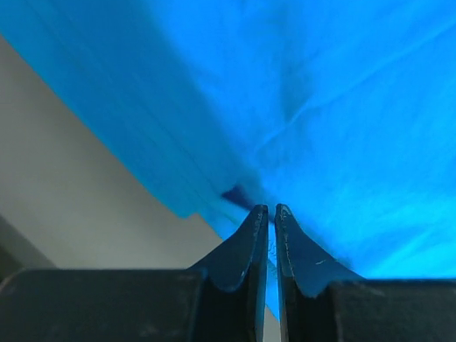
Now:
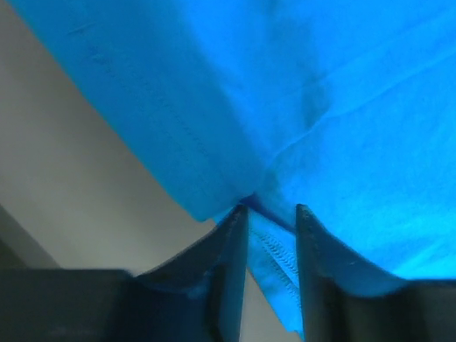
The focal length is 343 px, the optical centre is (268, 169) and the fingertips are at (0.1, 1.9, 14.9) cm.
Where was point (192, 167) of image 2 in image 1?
[171, 165]
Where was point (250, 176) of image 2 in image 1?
[230, 171]
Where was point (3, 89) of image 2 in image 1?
out of view
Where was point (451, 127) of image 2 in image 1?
[435, 113]
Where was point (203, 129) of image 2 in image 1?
[177, 125]
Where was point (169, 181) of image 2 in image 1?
[147, 179]
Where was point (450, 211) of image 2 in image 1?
[439, 199]
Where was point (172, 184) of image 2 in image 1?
[151, 181]
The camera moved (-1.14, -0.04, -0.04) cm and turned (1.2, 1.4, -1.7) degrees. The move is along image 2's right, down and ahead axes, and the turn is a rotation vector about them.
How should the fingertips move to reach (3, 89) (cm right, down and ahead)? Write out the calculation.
Match in image 1: out of view, so can't triangulate
Depth ~ 14.2 cm
Right of the camera ~ -11.2 cm
Down from the camera ~ -3.4 cm
Offset = (right, down, depth) - fingertips = (-11.2, -3.4, 14.2) - (0.1, 1.9, 14.9) = (-11.3, -5.3, -0.7) cm
Between the fingers? no
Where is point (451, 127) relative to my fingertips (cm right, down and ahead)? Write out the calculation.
Match in image 1: (435, 113)
Lens distortion: small
Corrected for the turn = (435, 113) rotated by (-1.2, -1.4, 1.7) degrees = (426, 126)
Shift in x = 426 - 451 = -25 px
Pixels from centre = 426 - 268 = 158 px
Depth = (focal length * move right - pixels from centre * move ahead) / shift = (343 * (-1.14) - 158 * (-0.04)) / (-25) = (-391.02 - (-6.32)) / (-25) = -384.7 / (-25) = 15.4 cm
Right of the camera = (x - centre x) * depth / focal length = (451 - 268) * 15.4 / 343 = 8.2 cm
Down from the camera = (y - centre y) * depth / focal length = (127 - 169) * 15.4 / 343 = -1.9 cm
Offset = (right, down, depth) - fingertips = (8.2, -1.9, 15.4) - (0.1, 1.9, 14.9) = (8.1, -3.8, 0.5) cm
Between the fingers? no
